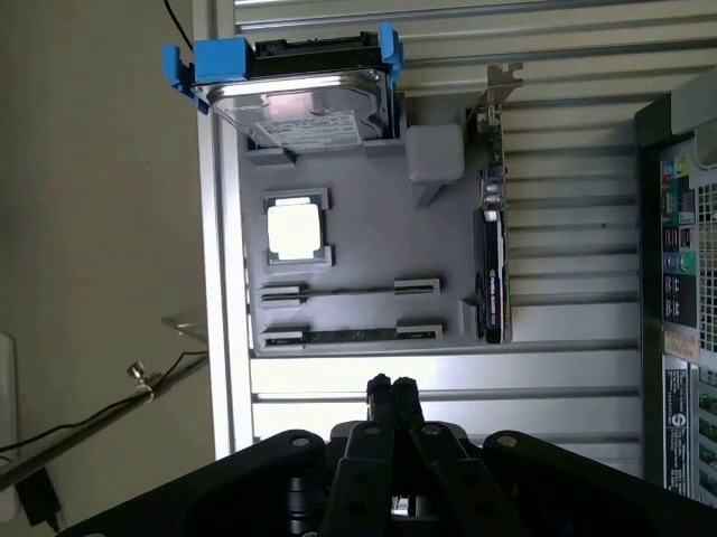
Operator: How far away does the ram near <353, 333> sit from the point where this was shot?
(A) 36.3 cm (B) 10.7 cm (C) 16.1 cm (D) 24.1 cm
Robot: (A) 36.3 cm
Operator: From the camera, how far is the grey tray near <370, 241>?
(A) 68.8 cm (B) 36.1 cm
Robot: (B) 36.1 cm
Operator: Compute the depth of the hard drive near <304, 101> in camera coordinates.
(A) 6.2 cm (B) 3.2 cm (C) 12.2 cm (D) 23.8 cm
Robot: (D) 23.8 cm
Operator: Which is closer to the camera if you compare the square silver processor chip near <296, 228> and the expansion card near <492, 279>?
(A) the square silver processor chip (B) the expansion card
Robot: (B) the expansion card
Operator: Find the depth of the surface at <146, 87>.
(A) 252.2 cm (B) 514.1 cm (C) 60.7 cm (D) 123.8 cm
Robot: (D) 123.8 cm
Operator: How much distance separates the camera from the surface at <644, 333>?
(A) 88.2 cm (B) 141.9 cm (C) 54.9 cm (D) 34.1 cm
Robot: (D) 34.1 cm
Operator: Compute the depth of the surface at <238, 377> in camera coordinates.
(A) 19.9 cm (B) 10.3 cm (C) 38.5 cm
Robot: (C) 38.5 cm
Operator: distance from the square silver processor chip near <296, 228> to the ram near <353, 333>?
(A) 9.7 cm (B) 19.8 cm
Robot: (A) 9.7 cm
